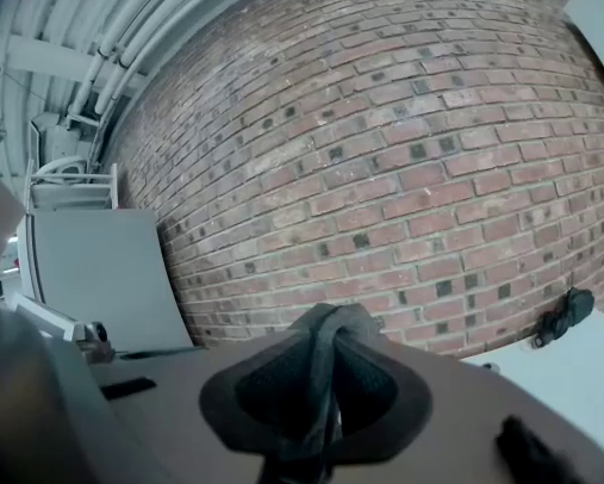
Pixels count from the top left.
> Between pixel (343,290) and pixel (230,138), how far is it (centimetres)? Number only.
61.4
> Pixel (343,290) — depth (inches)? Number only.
18.7
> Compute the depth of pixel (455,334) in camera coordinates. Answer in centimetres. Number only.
36.5
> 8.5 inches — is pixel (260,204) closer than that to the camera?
No.
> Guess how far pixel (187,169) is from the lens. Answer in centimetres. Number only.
65.9
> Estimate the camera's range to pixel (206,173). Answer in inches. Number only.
24.3
